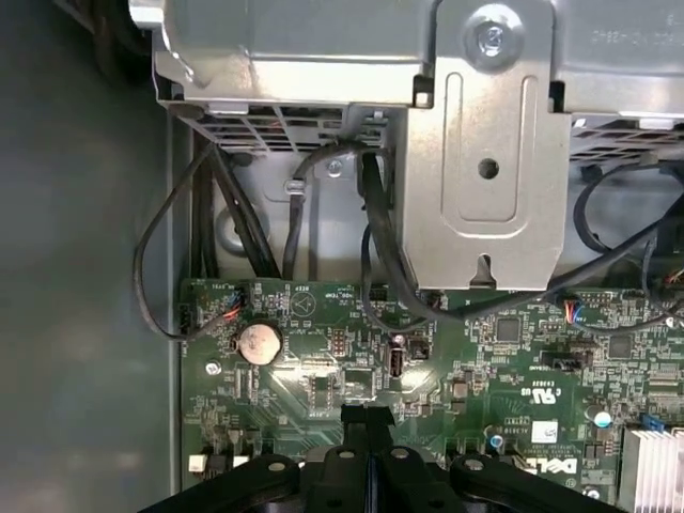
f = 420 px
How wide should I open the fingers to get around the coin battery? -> 2.0 centimetres
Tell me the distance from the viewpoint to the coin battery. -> 20.5 centimetres
